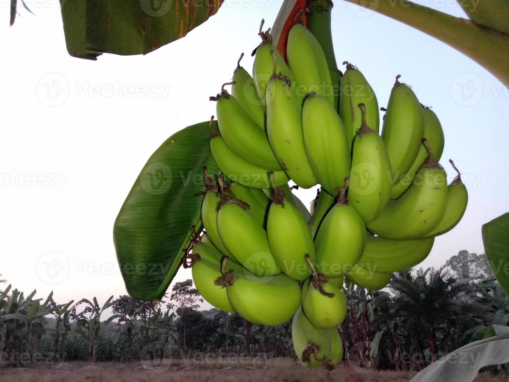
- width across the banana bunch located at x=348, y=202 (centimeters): 36.5
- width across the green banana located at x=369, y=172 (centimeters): 4.6
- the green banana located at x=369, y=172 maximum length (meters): 0.130
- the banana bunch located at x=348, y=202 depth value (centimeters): 55.7
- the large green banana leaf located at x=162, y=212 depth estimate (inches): 26.8
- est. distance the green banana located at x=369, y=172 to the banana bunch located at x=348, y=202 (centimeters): 4.2
